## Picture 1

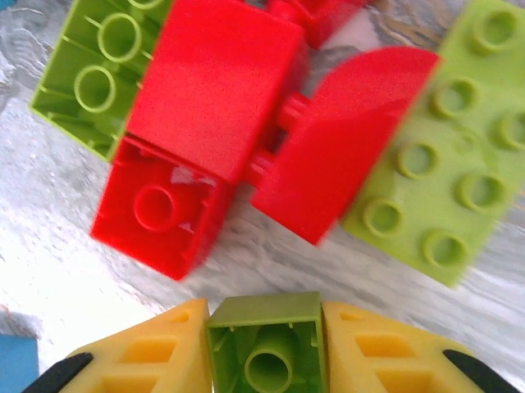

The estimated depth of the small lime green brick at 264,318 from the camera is 3 inches.
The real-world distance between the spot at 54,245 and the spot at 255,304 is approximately 3 inches.
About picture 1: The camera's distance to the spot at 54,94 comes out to 4 inches.
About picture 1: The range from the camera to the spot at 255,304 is 4 inches.
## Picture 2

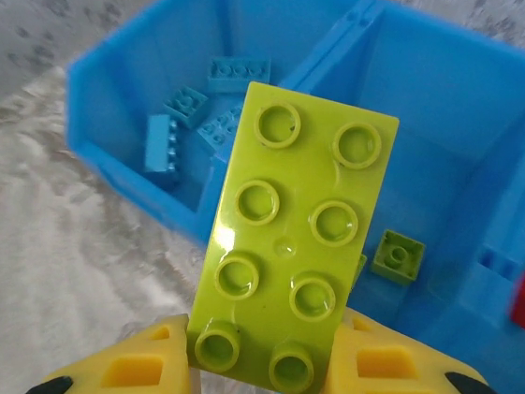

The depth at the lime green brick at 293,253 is 3 inches.
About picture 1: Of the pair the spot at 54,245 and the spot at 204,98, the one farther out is the spot at 54,245.
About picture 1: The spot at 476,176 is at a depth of 3 inches.
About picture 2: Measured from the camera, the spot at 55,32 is 18 inches away.
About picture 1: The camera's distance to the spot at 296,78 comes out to 3 inches.
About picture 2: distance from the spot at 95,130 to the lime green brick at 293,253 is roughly 11 inches
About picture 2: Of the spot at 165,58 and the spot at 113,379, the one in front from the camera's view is the spot at 113,379.
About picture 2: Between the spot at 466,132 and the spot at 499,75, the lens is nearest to the spot at 499,75.
